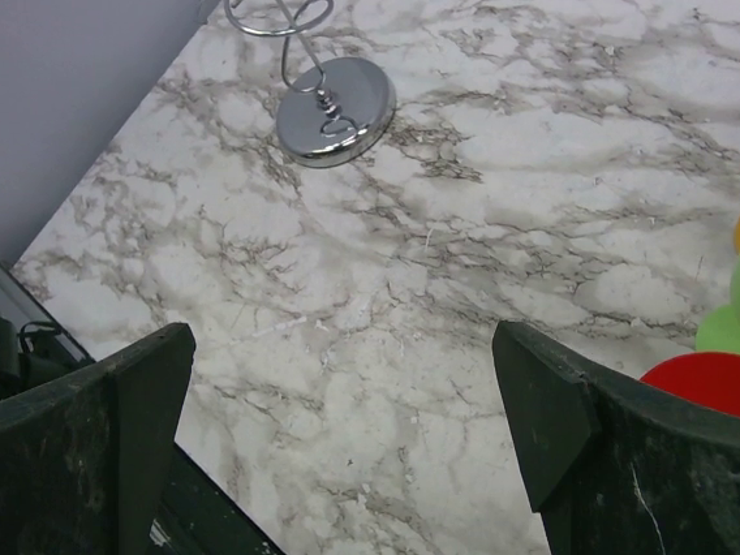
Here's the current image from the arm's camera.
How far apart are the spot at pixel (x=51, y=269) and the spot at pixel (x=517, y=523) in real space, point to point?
The direct distance between the spot at pixel (x=51, y=269) and the spot at pixel (x=517, y=523) works out to 64.6 centimetres.
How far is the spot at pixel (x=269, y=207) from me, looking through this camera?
The image puts the spot at pixel (x=269, y=207) at a depth of 58.1 centimetres.
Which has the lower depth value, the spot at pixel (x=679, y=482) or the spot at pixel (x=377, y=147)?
Looking at the spot at pixel (x=679, y=482) and the spot at pixel (x=377, y=147), the camera sits closer to the spot at pixel (x=679, y=482).
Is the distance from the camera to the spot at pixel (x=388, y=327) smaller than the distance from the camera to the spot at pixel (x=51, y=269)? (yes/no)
yes
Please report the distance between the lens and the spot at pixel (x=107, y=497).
Measured from the camera, the spot at pixel (x=107, y=497) is 9.8 centimetres away.
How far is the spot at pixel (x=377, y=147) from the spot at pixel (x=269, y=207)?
The estimated distance from the spot at pixel (x=269, y=207) to the spot at pixel (x=377, y=147) is 13.9 centimetres.
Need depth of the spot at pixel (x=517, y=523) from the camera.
The spot at pixel (x=517, y=523) is at a depth of 37.6 centimetres.
